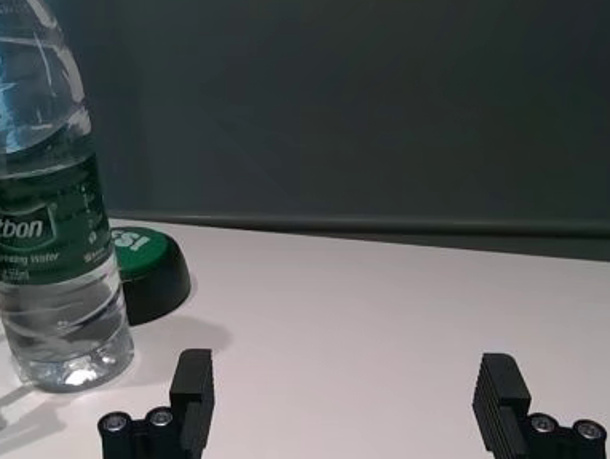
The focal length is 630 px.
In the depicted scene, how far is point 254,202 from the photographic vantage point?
3.063 ft

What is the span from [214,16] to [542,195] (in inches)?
19.01

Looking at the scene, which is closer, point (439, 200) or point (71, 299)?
point (71, 299)

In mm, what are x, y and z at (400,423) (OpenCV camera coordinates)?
(47, 95, 301)

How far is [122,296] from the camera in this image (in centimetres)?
33.2

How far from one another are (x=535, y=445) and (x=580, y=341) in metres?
0.255

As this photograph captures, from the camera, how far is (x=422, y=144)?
835mm

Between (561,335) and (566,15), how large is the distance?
1.630 feet

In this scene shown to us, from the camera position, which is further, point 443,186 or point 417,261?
point 443,186

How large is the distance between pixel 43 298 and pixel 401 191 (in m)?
0.632

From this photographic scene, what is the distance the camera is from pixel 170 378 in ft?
1.098

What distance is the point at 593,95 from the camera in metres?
0.762

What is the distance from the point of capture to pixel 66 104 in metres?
0.273

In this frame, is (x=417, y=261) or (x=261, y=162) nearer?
(x=417, y=261)

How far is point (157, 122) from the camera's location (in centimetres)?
92.1

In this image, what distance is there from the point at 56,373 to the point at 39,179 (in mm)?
104

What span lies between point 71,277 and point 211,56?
0.617 m

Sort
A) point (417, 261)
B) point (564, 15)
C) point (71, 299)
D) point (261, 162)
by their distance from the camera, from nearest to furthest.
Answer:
point (71, 299)
point (417, 261)
point (564, 15)
point (261, 162)

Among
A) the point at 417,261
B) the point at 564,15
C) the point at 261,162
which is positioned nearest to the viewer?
the point at 417,261

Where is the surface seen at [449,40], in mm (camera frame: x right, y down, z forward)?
(173, -224, 775)

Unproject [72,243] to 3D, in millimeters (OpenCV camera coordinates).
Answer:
(-107, 7, 290)

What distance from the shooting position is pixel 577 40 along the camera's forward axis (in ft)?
2.442

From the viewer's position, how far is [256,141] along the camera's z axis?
0.894 metres
